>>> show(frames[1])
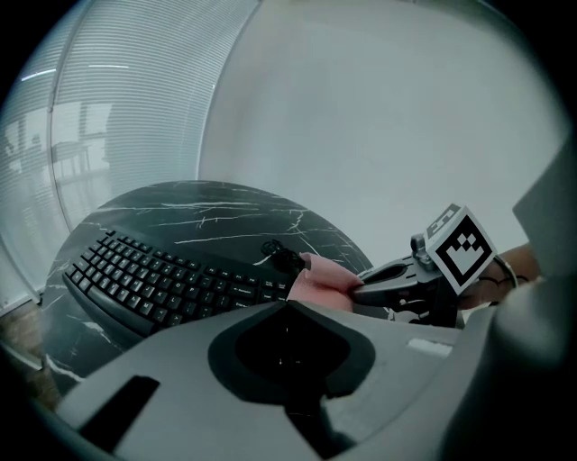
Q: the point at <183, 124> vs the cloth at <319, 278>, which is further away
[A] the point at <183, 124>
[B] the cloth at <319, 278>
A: [A]
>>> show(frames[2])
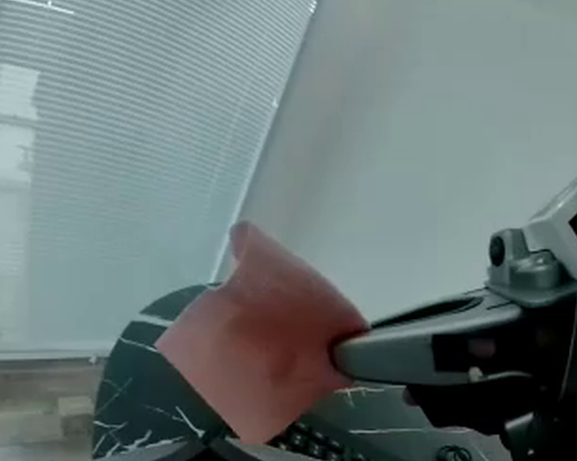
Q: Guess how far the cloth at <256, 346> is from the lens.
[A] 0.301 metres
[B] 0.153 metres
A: [B]
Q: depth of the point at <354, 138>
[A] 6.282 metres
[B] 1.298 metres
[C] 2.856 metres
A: [B]
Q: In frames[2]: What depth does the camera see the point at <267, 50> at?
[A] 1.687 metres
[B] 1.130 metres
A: [B]
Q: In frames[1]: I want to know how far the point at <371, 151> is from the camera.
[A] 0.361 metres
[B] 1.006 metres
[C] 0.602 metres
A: [C]
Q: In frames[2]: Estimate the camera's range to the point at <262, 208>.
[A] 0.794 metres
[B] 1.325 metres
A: [B]
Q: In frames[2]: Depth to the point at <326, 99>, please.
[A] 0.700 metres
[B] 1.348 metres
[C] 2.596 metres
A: [B]
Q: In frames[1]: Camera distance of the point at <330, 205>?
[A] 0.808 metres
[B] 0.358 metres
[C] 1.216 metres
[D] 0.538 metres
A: [A]
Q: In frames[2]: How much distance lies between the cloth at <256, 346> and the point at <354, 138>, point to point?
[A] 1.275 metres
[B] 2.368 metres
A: [A]
